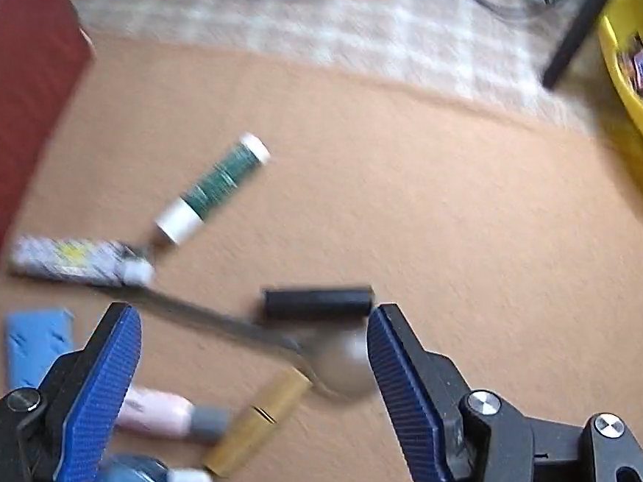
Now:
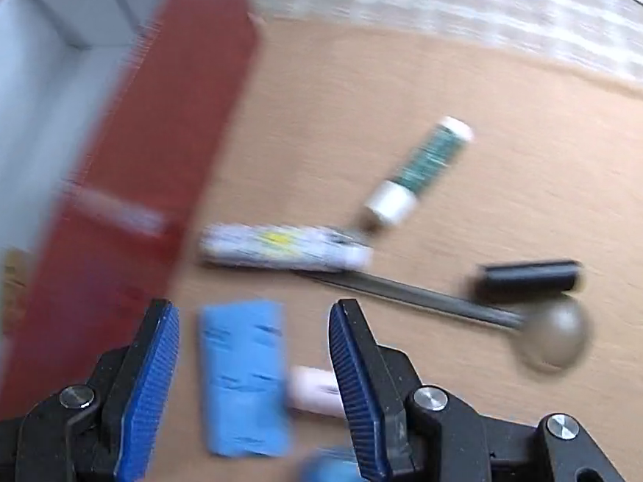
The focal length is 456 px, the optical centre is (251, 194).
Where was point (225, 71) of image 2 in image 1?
[44, 88]
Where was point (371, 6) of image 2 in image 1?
[202, 23]
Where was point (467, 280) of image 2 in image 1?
[252, 300]
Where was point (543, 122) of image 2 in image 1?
[357, 141]
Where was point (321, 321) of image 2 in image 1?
hidden
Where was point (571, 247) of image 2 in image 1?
[372, 269]
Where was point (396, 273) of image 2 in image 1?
[181, 290]
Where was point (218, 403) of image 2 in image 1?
hidden
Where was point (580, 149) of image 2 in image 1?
[396, 169]
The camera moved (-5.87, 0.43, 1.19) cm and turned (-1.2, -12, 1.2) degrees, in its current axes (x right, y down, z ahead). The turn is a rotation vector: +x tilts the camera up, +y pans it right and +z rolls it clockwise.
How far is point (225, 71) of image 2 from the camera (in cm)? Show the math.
Match in image 1: (44, 88)
Lens distortion: too large to triangulate
Depth by eye ≈ 26.6 cm
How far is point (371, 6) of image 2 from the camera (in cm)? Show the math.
Match in image 1: (202, 23)
Lens distortion: too large to triangulate
Depth by eye ≈ 30.2 cm
